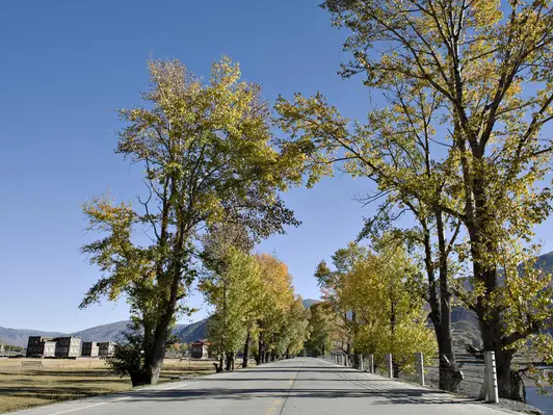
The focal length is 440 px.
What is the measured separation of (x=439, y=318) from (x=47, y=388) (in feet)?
78.5

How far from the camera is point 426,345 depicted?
95.5ft

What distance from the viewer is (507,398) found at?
12778 mm

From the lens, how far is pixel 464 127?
14.3 meters

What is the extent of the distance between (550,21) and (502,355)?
10.1m

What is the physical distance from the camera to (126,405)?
9.48 m

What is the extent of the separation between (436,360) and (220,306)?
55.7 feet

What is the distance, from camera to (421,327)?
30523 mm

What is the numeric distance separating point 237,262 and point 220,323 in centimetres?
522

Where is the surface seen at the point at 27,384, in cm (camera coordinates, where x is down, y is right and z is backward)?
(1238, -1744, -3088)

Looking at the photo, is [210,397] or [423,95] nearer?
[210,397]

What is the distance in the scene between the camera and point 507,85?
551 inches

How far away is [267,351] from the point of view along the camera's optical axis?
69610 millimetres

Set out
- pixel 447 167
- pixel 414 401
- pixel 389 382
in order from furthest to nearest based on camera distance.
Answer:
pixel 389 382, pixel 447 167, pixel 414 401

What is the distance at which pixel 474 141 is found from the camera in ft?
47.6

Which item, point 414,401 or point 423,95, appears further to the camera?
point 423,95

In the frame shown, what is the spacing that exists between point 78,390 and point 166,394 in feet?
55.1

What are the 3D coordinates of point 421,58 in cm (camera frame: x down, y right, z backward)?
(-590, 575, -1715)

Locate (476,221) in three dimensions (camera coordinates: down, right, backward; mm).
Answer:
(398, 5897, -12713)

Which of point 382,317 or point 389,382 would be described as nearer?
point 389,382

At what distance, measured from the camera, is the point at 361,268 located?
37290 millimetres

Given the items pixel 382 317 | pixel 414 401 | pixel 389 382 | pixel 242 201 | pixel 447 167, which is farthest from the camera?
pixel 382 317

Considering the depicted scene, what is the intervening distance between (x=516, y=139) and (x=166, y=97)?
16.0 meters
